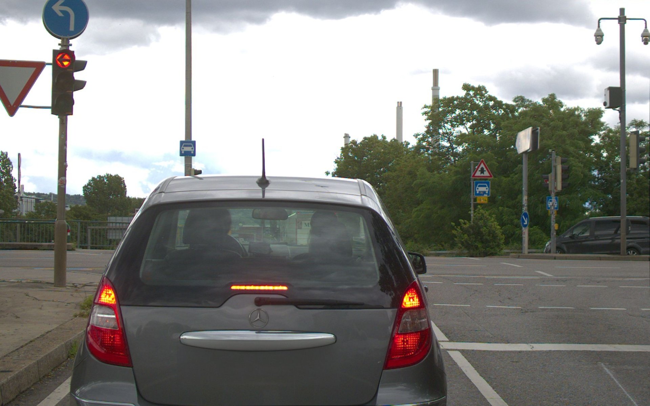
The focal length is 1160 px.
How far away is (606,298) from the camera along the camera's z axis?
1747 centimetres

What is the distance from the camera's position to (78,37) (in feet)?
50.3

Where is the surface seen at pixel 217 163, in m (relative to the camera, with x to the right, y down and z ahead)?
(-3.95, -1.30, 43.55)

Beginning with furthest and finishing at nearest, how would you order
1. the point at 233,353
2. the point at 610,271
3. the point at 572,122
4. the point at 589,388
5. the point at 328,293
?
the point at 572,122, the point at 610,271, the point at 589,388, the point at 328,293, the point at 233,353

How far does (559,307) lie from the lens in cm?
1587

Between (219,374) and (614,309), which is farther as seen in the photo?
(614,309)

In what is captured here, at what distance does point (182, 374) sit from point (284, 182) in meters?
1.03

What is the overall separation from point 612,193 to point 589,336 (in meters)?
42.6

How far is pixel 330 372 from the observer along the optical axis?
504 centimetres

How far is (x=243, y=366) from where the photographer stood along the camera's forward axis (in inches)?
199

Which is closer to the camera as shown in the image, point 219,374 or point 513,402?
point 219,374

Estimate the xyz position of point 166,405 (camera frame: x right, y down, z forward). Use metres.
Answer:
(-0.68, 0.90, 5.07)

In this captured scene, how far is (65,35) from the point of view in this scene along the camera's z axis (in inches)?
602

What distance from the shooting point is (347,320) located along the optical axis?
4985 millimetres

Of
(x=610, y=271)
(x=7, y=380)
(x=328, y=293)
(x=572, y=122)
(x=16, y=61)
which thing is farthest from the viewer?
(x=572, y=122)

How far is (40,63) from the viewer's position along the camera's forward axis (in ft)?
50.4

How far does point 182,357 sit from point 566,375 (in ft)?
18.1

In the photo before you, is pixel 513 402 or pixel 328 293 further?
pixel 513 402

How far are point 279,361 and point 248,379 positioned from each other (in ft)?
0.63

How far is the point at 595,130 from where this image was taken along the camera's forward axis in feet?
189

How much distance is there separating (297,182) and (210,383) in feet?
4.68

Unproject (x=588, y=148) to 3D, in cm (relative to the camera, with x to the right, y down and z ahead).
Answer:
(1221, -231, 5338)

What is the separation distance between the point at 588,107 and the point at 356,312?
5624 centimetres
